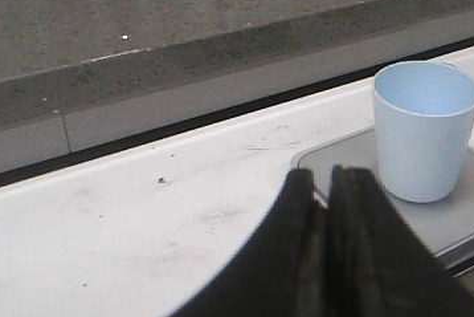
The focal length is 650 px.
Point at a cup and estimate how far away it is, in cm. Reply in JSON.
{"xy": [425, 100], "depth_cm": 48.5}
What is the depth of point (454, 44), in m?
0.78
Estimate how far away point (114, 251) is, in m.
0.48
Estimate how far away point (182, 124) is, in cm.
62.0
